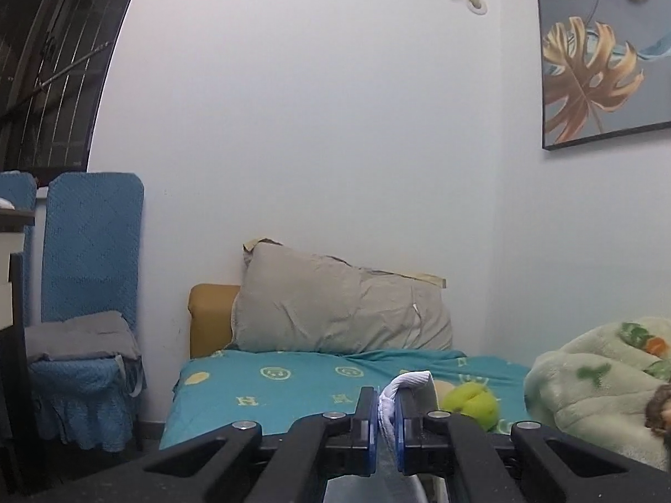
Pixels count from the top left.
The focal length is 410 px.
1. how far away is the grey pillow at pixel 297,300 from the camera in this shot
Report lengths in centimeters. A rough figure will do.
116
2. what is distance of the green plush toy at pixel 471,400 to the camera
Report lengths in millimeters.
782
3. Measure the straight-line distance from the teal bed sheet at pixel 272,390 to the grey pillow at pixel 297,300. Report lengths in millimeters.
359
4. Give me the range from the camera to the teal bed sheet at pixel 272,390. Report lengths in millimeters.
860
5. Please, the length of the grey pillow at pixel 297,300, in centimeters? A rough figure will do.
64
